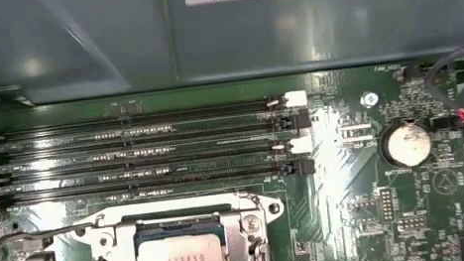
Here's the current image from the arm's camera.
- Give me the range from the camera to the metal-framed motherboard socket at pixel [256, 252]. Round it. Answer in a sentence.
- In camera coordinates, the metal-framed motherboard socket at pixel [256, 252] has a depth of 18 centimeters.
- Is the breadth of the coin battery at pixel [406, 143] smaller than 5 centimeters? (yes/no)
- yes
